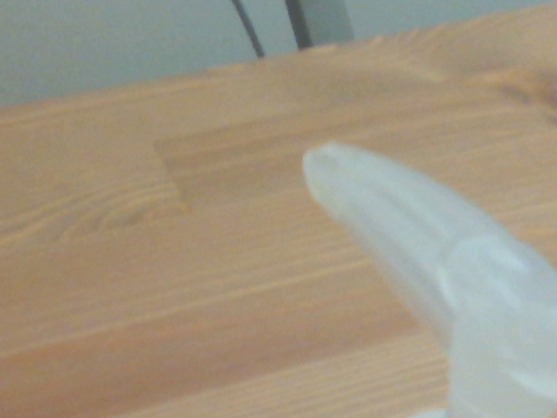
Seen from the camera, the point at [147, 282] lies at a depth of 14 inches.
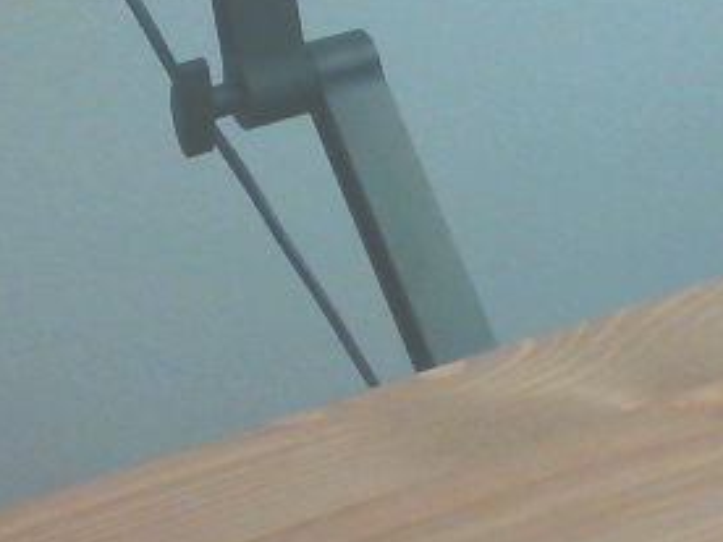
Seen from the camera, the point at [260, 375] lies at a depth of 35 inches.
